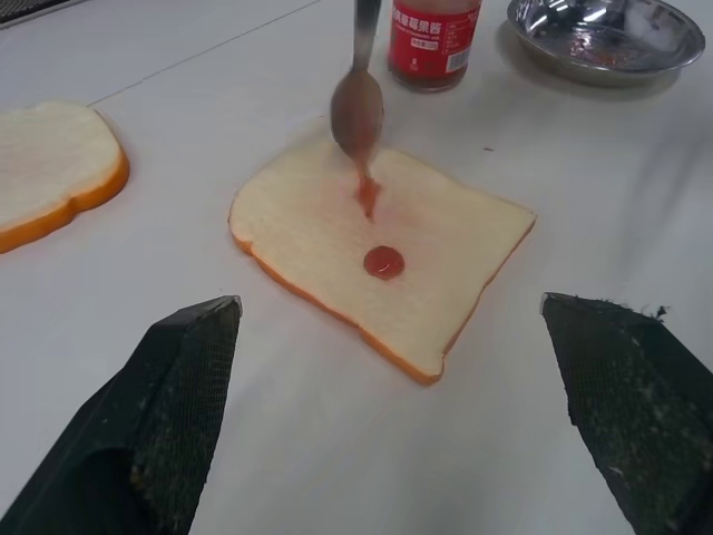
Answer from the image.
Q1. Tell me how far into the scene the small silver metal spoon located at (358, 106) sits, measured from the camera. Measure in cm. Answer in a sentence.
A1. The camera is separated from the small silver metal spoon located at (358, 106) by 20.9 cm.

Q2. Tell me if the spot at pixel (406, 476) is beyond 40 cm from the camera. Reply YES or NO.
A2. NO

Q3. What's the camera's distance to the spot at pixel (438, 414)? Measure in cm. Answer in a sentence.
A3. From where the picture was taken, the spot at pixel (438, 414) is about 17.4 cm away.

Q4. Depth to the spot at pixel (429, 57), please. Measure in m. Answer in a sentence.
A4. Measured from the camera, the spot at pixel (429, 57) is 0.294 m away.

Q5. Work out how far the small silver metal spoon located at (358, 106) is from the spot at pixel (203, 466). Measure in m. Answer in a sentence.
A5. The distance separating the small silver metal spoon located at (358, 106) and the spot at pixel (203, 466) is roughly 0.176 m.

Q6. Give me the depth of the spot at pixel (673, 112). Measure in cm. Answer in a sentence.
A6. The camera sees the spot at pixel (673, 112) at a depth of 30.5 cm.

